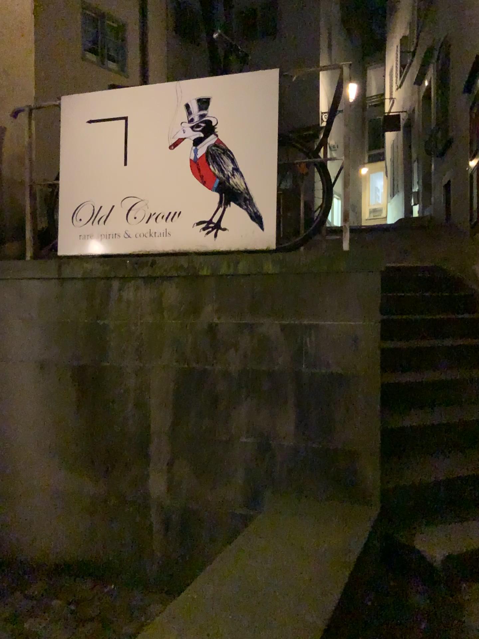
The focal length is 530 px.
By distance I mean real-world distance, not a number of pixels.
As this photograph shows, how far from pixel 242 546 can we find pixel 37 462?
149cm

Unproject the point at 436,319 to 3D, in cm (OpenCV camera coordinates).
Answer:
(162, 6, 433)

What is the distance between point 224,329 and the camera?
265cm

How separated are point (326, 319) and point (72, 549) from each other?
1893 millimetres

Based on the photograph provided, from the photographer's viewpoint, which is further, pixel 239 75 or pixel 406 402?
pixel 406 402

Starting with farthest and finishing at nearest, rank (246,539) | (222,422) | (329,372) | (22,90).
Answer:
(22,90)
(222,422)
(329,372)
(246,539)

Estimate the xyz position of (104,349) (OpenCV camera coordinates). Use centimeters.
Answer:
(-72, 20, 285)

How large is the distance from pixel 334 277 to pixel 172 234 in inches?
34.8

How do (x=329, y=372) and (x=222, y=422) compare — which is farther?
(x=222, y=422)

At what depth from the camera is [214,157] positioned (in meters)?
2.73

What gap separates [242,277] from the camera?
8.62 ft

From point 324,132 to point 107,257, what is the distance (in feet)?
5.05

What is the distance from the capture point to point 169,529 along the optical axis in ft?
9.11

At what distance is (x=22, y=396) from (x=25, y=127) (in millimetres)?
1612

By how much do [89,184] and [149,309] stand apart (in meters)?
0.79

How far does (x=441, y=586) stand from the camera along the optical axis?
2.23m

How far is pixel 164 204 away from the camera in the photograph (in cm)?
280

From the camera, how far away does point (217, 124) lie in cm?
273

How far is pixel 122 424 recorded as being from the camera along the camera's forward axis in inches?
111

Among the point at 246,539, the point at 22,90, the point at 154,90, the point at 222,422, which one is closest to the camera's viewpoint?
the point at 246,539

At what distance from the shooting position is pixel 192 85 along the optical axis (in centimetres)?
279

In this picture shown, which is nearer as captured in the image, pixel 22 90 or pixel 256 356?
pixel 256 356

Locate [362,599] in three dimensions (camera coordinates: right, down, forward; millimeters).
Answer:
(498, 1157, 2143)
